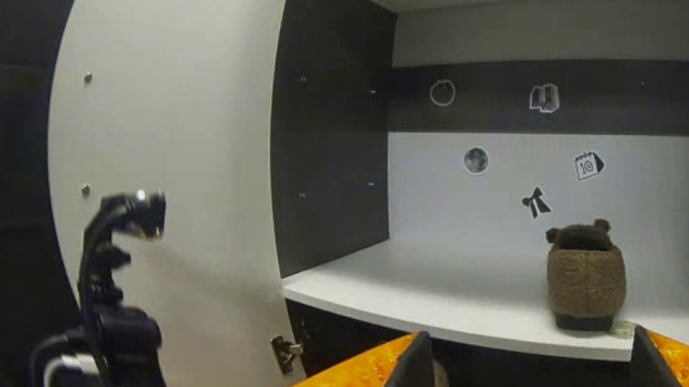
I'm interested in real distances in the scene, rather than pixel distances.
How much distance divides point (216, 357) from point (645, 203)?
0.613 m

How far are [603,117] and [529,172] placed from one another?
0.485ft

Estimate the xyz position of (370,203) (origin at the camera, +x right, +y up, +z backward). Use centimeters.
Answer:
(4.3, -1.9, -67.5)

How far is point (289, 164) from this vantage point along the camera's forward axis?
1.723 ft

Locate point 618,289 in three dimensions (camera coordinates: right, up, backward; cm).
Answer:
(23.2, -10.4, -28.5)

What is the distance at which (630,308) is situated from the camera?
32.4 centimetres

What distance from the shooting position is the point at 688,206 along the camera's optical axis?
0.405 meters

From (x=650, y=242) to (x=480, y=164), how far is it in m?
0.300

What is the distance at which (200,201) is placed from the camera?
1.376ft

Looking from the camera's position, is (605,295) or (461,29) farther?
(461,29)

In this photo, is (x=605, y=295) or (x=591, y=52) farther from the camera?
(x=591, y=52)

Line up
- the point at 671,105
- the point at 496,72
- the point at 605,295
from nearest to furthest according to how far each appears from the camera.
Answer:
1. the point at 605,295
2. the point at 671,105
3. the point at 496,72

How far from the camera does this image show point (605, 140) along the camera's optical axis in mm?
475

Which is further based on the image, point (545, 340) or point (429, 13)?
point (429, 13)

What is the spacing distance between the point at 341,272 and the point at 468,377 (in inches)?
10.18

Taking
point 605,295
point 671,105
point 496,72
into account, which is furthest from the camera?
point 496,72

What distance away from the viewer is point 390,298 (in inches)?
17.93

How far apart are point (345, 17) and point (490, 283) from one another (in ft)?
1.563

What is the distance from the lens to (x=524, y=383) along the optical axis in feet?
1.591

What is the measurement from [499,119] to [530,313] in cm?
34.8

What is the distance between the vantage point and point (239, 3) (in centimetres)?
41.4

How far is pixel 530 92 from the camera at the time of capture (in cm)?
53.6

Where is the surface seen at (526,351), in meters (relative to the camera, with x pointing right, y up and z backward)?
(0.148, -0.165, -0.309)
